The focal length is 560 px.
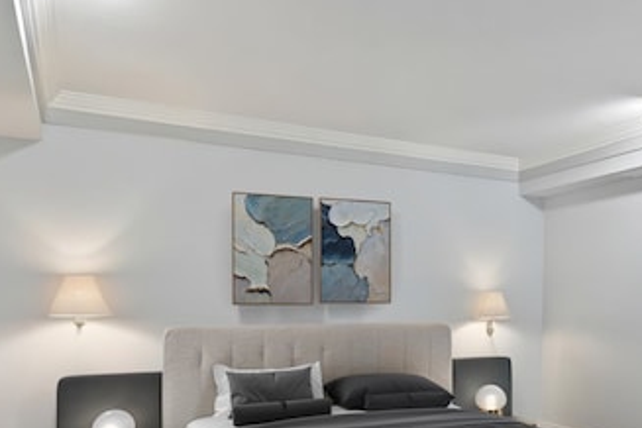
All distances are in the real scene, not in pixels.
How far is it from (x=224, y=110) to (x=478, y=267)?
2.64 metres

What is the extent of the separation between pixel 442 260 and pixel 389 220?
2.17 ft

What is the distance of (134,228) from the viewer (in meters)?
4.07

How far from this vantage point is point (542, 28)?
288 centimetres

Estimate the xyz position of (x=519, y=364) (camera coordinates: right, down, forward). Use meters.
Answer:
(1.92, 1.46, 5.18)

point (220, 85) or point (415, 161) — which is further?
point (415, 161)

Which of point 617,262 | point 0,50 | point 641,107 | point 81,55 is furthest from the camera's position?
point 617,262

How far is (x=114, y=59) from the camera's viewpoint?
3344mm

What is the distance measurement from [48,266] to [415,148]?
2935 millimetres

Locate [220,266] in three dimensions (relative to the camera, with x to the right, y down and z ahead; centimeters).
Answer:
(-74, 41, 425)

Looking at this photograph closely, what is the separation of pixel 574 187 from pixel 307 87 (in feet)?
9.05

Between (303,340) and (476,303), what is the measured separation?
174 centimetres

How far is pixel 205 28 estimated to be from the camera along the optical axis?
2976mm

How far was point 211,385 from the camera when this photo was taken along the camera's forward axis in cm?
389

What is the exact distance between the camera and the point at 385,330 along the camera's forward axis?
176 inches

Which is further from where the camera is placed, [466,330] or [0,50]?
[466,330]

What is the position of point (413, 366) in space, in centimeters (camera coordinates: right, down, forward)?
(77, 127, 450)

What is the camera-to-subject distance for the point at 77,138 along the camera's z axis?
4.05 meters

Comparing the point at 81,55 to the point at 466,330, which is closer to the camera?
the point at 81,55

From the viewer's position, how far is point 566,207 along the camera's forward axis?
5.27 metres

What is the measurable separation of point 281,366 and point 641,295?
2960 millimetres

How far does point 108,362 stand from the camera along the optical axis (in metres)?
3.87

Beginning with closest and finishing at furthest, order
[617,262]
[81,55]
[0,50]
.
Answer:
[0,50] < [81,55] < [617,262]
